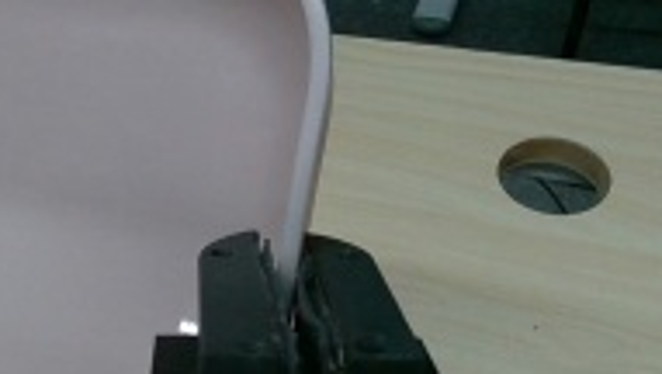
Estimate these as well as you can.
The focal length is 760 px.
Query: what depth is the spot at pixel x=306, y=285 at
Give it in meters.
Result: Approximately 0.096 m.
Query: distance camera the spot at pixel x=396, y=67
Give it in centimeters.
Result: 43.2 cm, roughly.
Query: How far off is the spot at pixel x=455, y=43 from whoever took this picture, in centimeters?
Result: I'd say 142.7 cm.
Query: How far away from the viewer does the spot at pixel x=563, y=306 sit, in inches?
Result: It's about 12.8 in away.
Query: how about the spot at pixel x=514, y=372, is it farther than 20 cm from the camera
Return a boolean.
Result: True
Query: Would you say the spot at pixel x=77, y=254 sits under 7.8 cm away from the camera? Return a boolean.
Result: False
